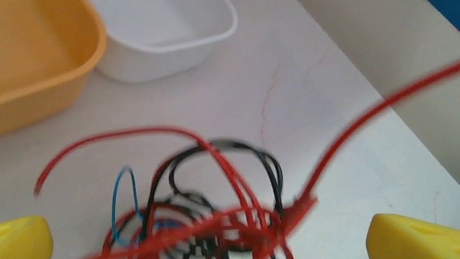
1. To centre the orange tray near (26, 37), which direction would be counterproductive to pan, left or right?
right
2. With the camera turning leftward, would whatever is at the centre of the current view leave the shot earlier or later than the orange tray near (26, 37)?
earlier
